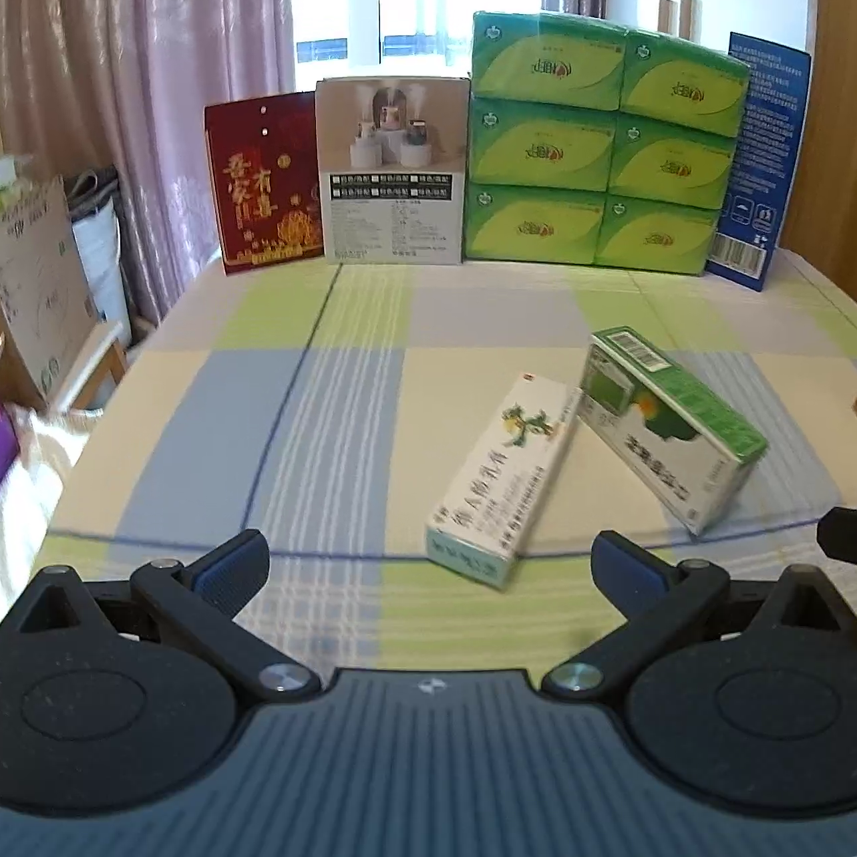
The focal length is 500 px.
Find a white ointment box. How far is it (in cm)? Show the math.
Location: (498, 475)
Opposite edges: (467, 456), (547, 495)
Span in the image = √((547 − 467)² + (495 − 456)²) = 89 px
Actual span ≈ 4.2 cm
Depth = focal length × actual span / span in the image = 500 × 4.2 / 89 = 23.6 cm
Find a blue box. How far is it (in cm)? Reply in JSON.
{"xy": [759, 155], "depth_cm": 37.9}
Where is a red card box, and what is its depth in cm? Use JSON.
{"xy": [263, 183], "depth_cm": 39.6}
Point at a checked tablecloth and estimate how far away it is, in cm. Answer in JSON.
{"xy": [321, 403], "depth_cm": 30.9}
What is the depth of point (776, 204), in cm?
39.5
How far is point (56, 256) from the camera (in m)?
0.834
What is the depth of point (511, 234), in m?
0.449
